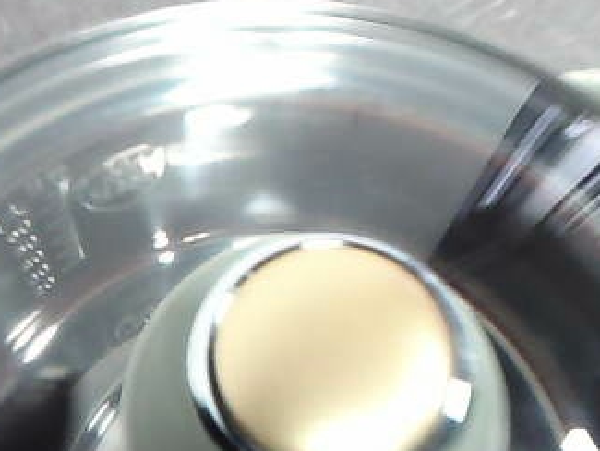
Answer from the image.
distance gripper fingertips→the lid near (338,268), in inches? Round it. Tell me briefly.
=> Right now, the lid near (338,268) is 1 inch from the gripper tips.
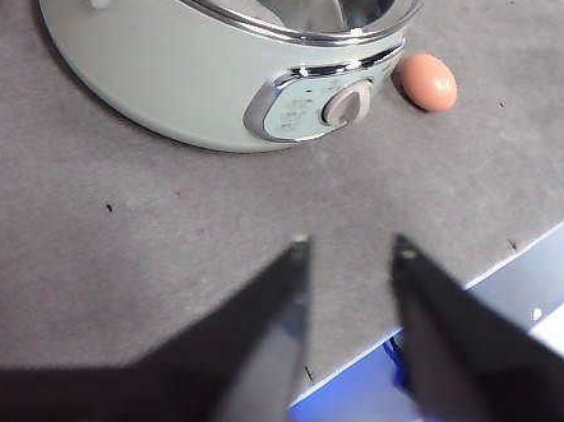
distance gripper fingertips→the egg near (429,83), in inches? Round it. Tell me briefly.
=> Right now, the egg near (429,83) is 16 inches from the gripper tips.
